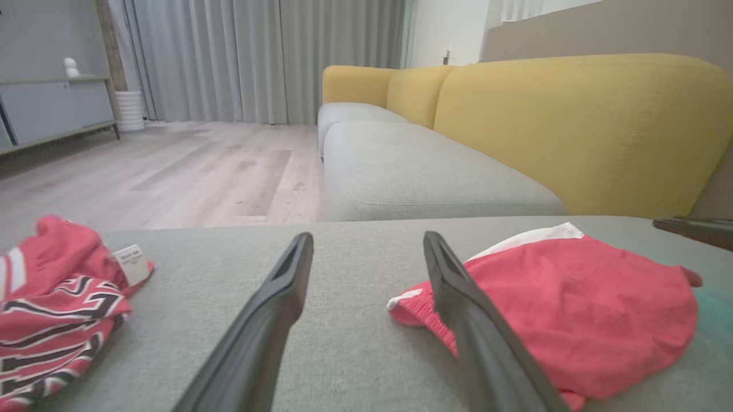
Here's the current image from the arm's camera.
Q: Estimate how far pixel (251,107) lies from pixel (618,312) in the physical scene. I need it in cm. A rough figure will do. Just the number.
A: 372
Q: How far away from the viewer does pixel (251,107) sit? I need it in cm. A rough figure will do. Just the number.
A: 329
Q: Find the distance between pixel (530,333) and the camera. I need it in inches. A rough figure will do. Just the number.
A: 7
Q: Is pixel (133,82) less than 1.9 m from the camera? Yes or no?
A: No.
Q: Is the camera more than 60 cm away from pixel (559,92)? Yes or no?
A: Yes.
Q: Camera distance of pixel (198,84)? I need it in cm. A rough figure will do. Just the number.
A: 312
